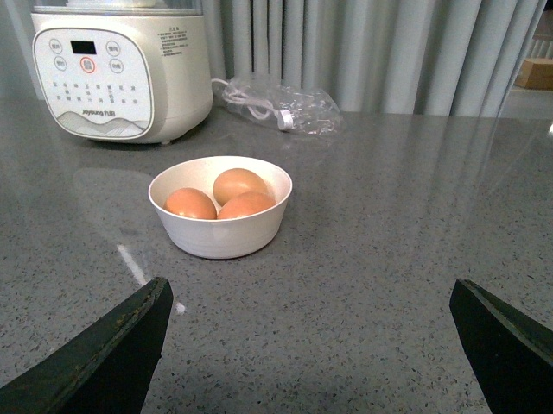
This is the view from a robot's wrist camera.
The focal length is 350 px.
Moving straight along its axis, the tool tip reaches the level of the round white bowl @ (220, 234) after 5.2 inches.
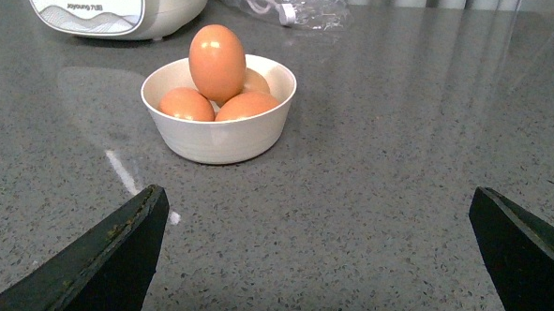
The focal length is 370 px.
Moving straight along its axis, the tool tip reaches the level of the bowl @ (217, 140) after 5.3 inches.
